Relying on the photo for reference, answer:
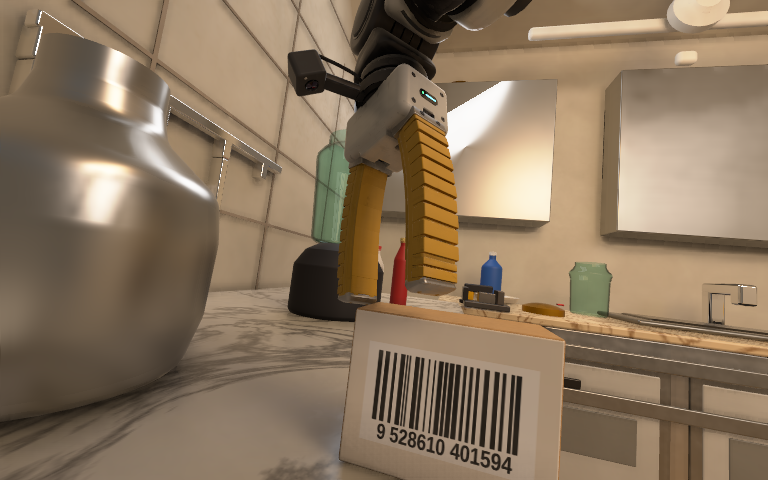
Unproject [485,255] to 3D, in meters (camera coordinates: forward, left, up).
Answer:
(2.290, -0.798, -0.122)

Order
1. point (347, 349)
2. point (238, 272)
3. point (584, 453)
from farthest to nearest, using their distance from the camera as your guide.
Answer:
point (584, 453)
point (238, 272)
point (347, 349)

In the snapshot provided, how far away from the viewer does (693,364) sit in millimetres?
1151

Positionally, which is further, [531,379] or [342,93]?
[342,93]

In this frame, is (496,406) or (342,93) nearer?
(496,406)

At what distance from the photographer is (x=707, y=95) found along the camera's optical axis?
190.7 cm

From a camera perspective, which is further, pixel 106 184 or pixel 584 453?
pixel 584 453

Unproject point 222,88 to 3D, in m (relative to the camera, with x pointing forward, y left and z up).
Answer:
(0.874, 0.485, 0.455)

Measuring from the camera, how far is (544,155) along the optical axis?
2.079m

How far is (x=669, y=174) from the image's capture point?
6.228 feet

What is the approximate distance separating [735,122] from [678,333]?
5.379ft

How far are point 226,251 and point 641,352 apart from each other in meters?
1.666

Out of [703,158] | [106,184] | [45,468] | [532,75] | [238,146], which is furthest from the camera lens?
[532,75]

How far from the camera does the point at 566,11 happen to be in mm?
2063

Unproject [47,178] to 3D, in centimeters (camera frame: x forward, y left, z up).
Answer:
(19.0, 21.9, 4.0)

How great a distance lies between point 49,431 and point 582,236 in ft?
8.533

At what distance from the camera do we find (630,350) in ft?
4.017

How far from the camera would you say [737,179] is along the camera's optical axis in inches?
71.50

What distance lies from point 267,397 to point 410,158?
24.7 centimetres

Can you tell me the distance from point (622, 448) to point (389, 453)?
1551mm

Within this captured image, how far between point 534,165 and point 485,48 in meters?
1.179

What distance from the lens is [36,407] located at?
0.195 meters

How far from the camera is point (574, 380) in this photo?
123.2cm
